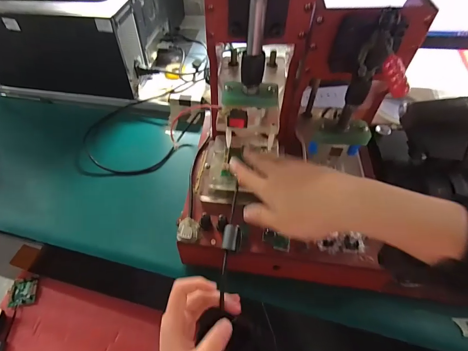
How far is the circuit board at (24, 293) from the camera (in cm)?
63.1
